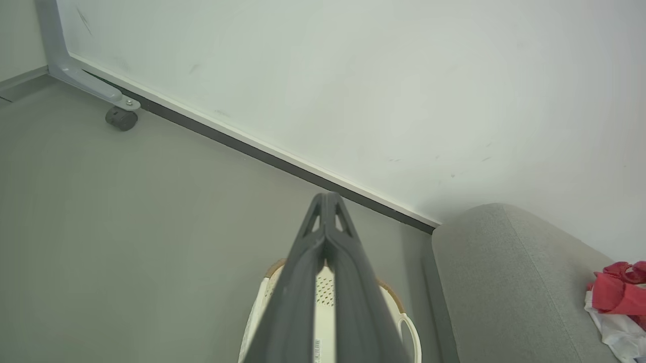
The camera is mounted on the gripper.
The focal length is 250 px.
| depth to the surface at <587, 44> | 458 millimetres |
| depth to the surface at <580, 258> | 535 millimetres |
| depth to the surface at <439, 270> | 648 millimetres |
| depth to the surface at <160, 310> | 420 millimetres |
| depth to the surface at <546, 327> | 416 millimetres |
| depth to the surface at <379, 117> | 626 millimetres |
